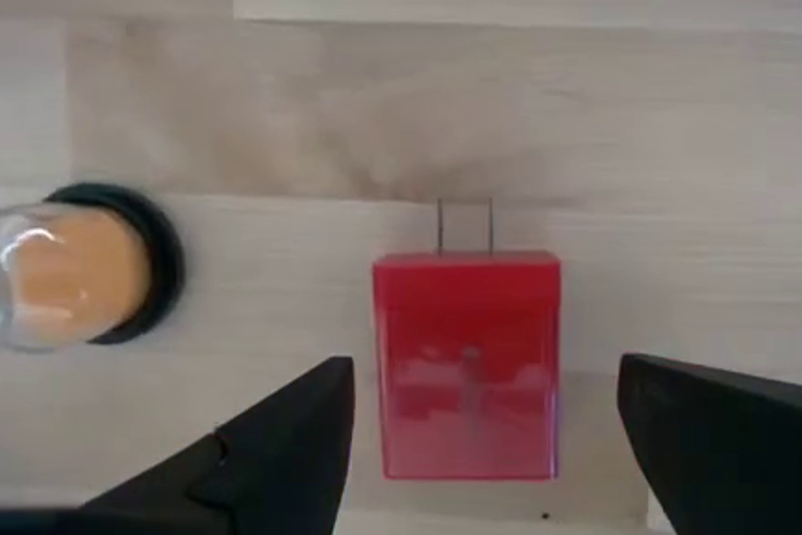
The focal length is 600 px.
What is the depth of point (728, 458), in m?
0.074
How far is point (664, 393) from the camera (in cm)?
8.9
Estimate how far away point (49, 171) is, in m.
0.172
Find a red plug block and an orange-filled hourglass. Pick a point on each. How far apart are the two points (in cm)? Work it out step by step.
Red plug block: at (469, 367), depth: about 14.5 cm
Orange-filled hourglass: at (73, 273), depth: about 14.3 cm
Difference in the image plane: about 9.8 cm
Depth difference = 14.5 - 14.3 = 0.2 cm
Total distance = sqrt(difference in the image plane^2 + depth difference^2) = sqrt(9.8^2 + 0.2^2) = 9.8 cm
